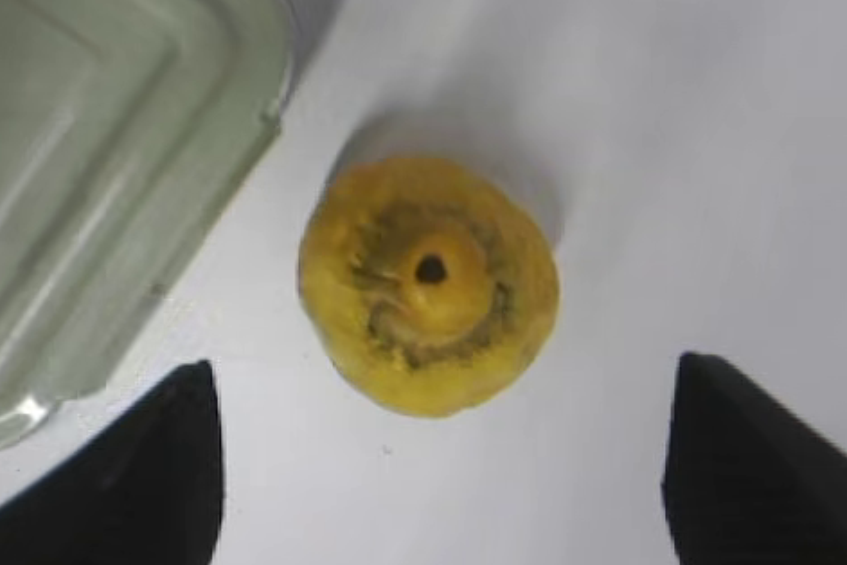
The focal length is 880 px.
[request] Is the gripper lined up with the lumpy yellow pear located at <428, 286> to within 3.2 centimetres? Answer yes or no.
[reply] yes
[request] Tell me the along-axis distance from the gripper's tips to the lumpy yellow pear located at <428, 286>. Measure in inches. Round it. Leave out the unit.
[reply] 3
